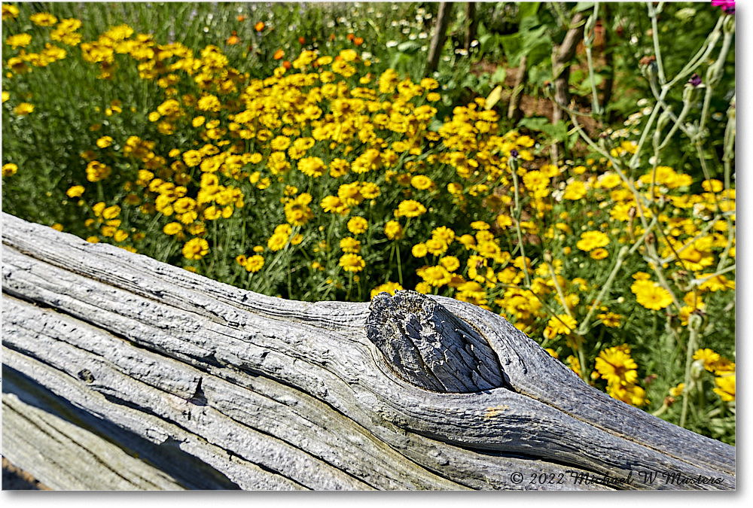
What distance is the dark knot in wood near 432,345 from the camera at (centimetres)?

Close to 37.5 centimetres.

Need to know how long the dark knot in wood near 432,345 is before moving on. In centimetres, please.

It's about 8.5 centimetres long.

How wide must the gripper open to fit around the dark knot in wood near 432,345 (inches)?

Roughly 1.7 inches.

